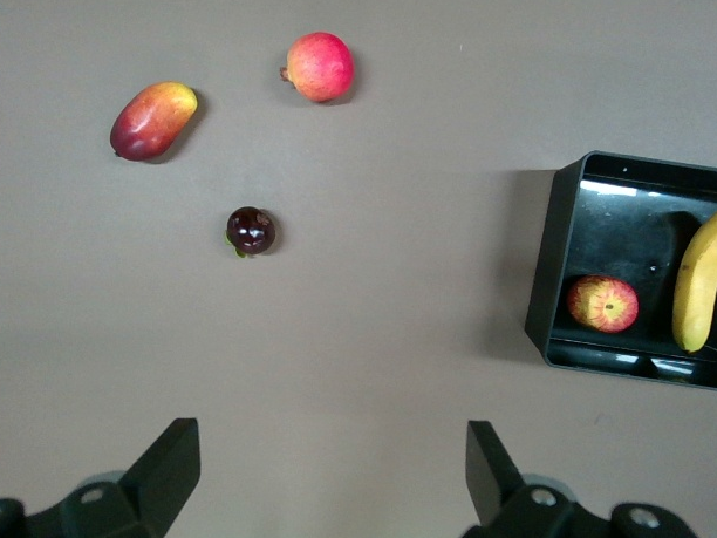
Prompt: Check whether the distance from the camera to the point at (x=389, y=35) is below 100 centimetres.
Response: yes

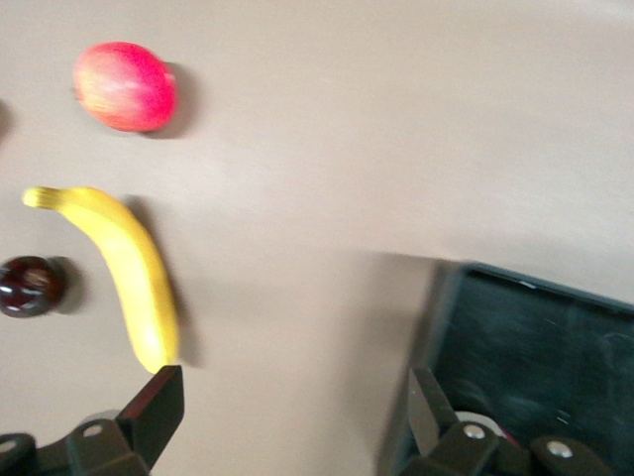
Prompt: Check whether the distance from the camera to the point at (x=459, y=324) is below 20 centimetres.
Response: no

